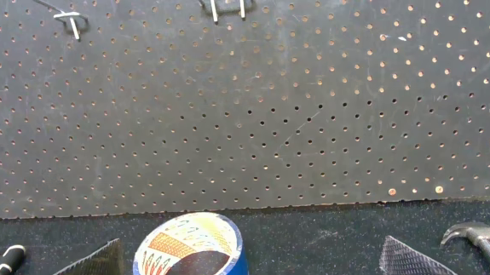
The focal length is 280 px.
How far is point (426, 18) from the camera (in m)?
0.271
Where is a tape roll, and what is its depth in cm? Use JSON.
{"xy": [190, 269], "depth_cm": 27.5}
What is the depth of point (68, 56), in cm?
30.9
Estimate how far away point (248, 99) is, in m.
0.305
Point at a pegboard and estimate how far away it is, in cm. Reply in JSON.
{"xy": [342, 101], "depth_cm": 29.7}
